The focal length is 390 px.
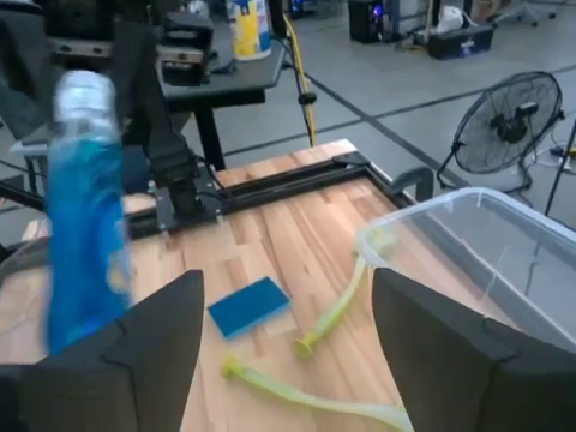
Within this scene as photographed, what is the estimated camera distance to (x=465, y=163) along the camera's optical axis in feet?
6.91

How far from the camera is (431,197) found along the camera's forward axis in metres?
0.76

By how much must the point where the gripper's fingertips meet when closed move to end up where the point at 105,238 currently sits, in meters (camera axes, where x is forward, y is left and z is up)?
(0.083, 0.096, 0.008)

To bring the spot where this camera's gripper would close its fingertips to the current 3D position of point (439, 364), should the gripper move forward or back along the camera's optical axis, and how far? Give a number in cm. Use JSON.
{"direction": "back", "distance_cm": 3.2}

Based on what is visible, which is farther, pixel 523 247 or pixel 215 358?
pixel 215 358

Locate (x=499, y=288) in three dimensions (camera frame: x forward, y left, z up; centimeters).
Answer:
(51.4, -26.7, -9.2)

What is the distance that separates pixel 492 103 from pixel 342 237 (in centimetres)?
162.8

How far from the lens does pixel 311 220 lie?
2.336 ft

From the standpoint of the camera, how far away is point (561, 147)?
2.41 metres

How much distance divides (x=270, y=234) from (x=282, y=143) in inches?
89.01

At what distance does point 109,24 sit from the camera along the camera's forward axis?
256 millimetres

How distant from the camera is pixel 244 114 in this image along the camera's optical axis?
11.250 ft

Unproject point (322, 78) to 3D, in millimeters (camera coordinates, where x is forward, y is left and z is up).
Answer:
(4066, -344, 1421)

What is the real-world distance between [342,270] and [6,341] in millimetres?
521

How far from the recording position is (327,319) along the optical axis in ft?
1.66

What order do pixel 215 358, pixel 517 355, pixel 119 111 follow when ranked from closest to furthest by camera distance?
pixel 517 355 → pixel 119 111 → pixel 215 358

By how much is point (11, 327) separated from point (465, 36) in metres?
4.45

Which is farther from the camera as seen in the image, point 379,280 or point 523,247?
point 523,247

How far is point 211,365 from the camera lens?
1.593 feet

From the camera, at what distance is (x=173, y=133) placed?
2.125 feet

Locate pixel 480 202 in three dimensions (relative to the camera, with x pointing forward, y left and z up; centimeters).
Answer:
(47.8, -22.6, 1.6)

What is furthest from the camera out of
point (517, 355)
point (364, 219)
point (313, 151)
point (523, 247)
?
point (313, 151)

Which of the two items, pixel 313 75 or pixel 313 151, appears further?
pixel 313 75

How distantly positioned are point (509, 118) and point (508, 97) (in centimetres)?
11.6

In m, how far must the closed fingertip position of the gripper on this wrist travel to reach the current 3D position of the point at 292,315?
0.45

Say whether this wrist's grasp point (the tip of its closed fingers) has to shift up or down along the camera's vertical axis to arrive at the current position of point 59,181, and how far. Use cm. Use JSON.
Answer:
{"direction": "up", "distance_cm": 3.7}

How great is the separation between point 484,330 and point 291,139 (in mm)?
2890
